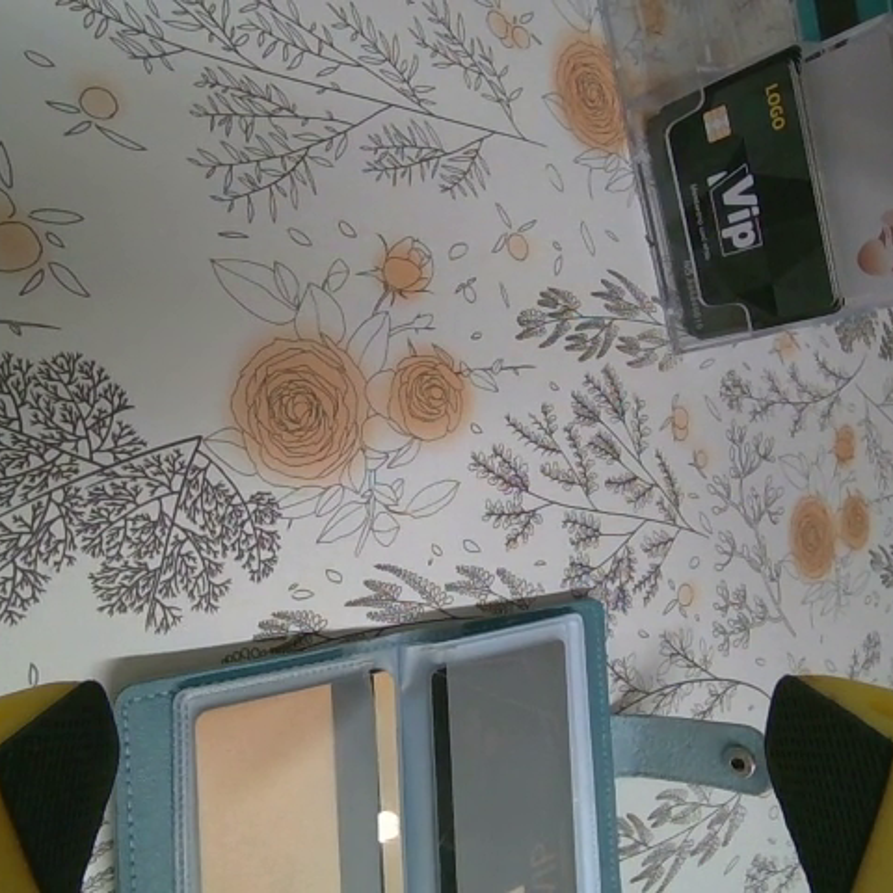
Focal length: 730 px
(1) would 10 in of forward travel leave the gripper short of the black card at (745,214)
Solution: no
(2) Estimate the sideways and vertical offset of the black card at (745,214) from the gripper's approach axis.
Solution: It's 11.6 cm right and 3.3 cm up in the gripper's frame.
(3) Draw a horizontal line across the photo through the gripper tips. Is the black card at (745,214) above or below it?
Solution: In the photo, the black card at (745,214) is above the gripper tips.
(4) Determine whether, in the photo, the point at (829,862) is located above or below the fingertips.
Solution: The point at (829,862) appears below the fingertips in the photo.
